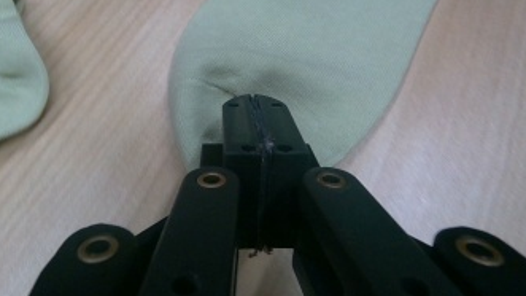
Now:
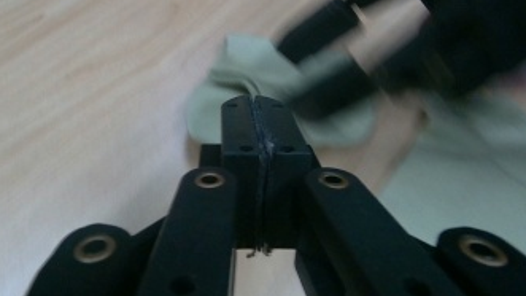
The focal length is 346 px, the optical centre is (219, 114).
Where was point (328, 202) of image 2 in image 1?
on the gripper
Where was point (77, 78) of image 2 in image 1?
out of view
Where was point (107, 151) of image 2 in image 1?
out of view
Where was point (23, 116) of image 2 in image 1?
out of view
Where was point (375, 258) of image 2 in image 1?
on the gripper
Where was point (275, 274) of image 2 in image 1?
[87, 61]
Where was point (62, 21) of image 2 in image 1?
out of view
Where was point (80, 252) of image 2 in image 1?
on the gripper
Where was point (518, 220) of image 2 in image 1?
out of view
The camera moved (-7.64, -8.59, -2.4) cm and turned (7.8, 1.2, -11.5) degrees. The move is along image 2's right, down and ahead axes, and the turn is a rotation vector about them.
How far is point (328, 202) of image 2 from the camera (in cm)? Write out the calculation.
Match in image 1: it moves with the camera, so can't triangulate
Estimated depth ≈ 6.5 cm
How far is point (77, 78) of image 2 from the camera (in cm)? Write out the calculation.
Match in image 1: out of view, so can't triangulate
Estimated depth ≈ 21.4 cm
